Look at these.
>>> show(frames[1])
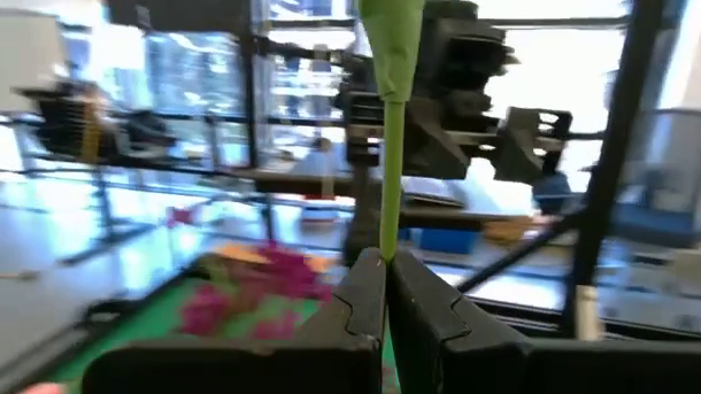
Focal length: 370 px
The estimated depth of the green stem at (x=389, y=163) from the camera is 0.1 m.
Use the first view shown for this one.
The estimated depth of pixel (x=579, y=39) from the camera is 2.8 m.
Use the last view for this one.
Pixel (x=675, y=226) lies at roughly 2.0 m from the camera.
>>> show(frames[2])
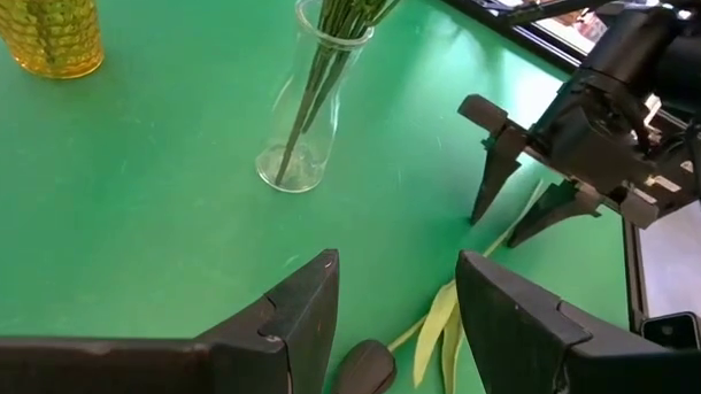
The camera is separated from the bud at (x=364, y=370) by 0.2 m.
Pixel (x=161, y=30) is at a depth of 0.4 m.
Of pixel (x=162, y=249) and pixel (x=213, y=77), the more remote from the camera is pixel (x=213, y=77).
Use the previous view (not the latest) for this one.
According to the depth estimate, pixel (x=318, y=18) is 3.3 m from the camera.
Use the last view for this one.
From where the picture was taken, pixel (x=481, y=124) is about 0.3 m away.
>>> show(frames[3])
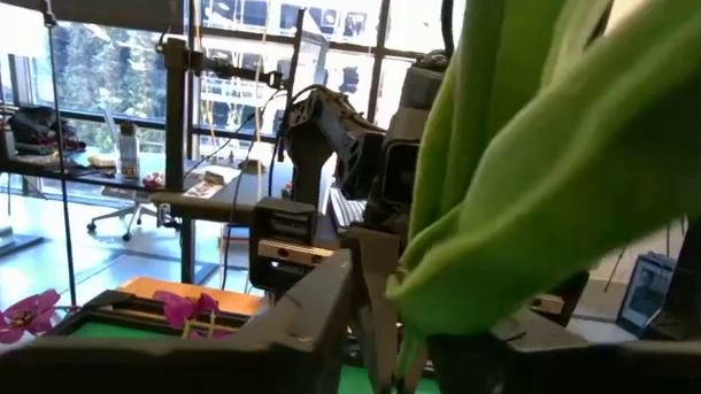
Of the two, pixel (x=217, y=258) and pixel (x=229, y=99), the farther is pixel (x=229, y=99).
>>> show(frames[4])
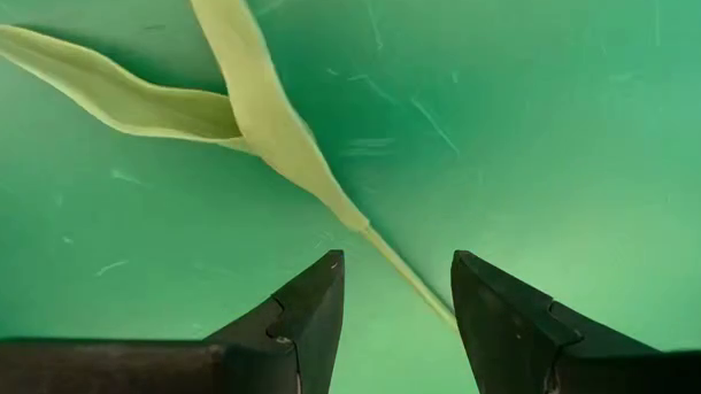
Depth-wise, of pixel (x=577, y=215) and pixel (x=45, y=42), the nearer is pixel (x=45, y=42).
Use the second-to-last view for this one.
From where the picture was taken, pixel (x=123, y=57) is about 3.3 m away.
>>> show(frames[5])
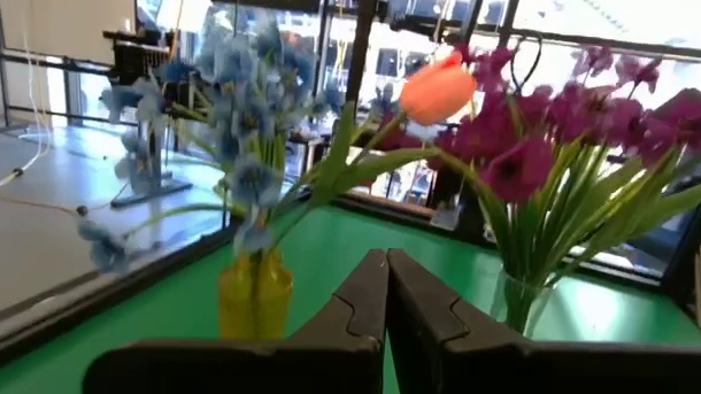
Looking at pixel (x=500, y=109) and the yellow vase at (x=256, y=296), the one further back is the yellow vase at (x=256, y=296).
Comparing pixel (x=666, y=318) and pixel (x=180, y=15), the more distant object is pixel (x=180, y=15).
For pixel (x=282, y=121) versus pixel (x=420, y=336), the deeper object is pixel (x=282, y=121).
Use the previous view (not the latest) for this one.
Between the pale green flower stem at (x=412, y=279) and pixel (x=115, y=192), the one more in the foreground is pixel (x=115, y=192).
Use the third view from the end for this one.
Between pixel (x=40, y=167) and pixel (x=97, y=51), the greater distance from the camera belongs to pixel (x=97, y=51).
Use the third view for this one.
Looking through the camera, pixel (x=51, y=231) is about 3.0 m away.
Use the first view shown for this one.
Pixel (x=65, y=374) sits 0.5 m from the camera.
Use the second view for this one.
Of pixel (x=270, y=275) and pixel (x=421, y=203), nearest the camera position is pixel (x=270, y=275).
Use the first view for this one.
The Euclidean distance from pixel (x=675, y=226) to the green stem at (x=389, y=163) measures 2.6 m.
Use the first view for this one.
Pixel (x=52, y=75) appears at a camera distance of 3.3 m.
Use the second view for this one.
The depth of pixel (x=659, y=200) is 0.7 m.
